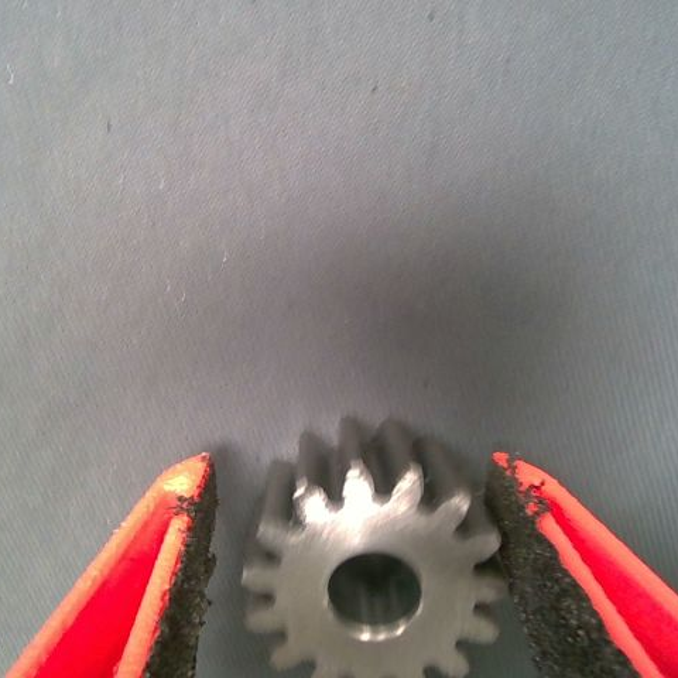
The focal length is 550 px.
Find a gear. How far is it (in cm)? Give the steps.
Pixel: (370, 579)
Opposite edges: (252, 548), (496, 548)
Span in pixels = 496 - 252 = 244 px
True span ≈ 3.7 cm
Depth = focal length · true span / span in pixels = 550 · 3.7 / 244 = 8.3 cm
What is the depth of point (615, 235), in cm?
9.9
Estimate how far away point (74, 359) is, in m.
0.10
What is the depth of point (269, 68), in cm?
9.3
